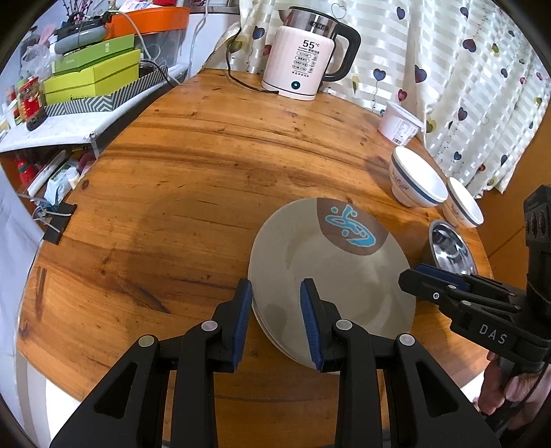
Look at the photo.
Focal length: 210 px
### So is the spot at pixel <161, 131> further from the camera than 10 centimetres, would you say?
yes

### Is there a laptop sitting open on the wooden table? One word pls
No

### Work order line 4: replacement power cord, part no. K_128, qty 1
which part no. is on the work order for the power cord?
Part no. K_128

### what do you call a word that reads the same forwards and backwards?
It's called a palindrome.

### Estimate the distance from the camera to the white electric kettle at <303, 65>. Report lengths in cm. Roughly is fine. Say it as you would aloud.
thirty-six centimetres

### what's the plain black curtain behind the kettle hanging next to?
The curtain behind the kettle isn't plain black, it's white with a pattern of hearts.

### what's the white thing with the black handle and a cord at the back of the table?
It's an electric kettle.

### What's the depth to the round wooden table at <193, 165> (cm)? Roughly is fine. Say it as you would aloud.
twenty-two centimetres

